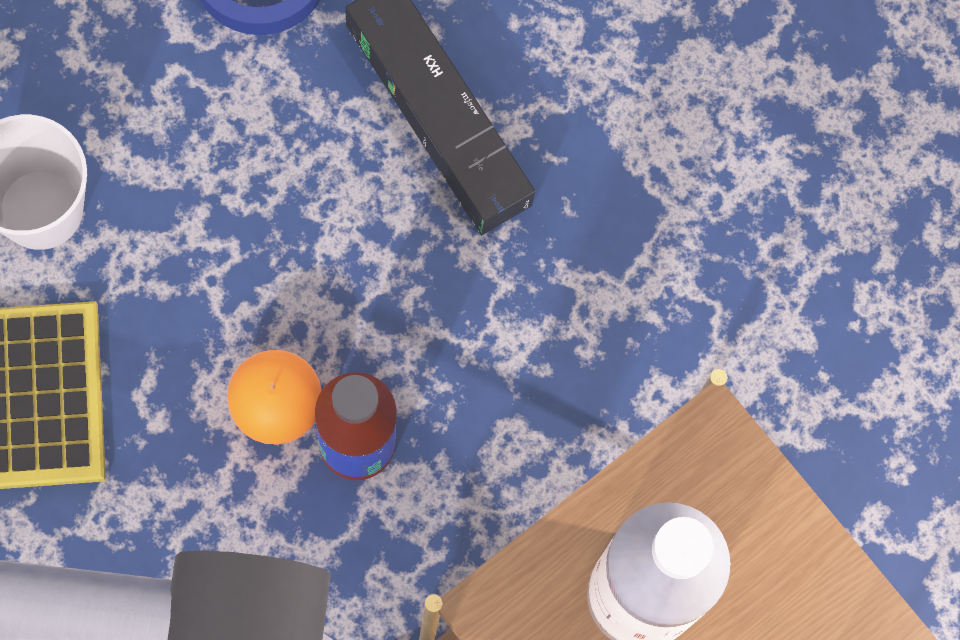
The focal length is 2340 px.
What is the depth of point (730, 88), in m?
1.76
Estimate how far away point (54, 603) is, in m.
1.04
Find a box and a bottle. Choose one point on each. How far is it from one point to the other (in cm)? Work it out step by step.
Box: pixel (441, 110), depth ≈ 170.4 cm
Bottle: pixel (658, 574), depth ≈ 121.3 cm
Difference across the image ≈ 30.9 cm
Depth difference = 170.4 - 121.3 = 49.1 cm
Distance = sqrt(difference across the image^2 + depth difference^2) = sqrt(30.9^2 + 49.1^2) = 58.0 cm
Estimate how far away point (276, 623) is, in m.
1.00
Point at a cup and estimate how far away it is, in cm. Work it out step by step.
Location: (40, 181)
Edges: (43, 117), (43, 249)
Span in pixels = 249 - 117 = 132 px
Real span ≈ 9.7 cm
Distance = focal length * real span / span in pixels = 2340 * 9.7 / 132 = 172.0 cm
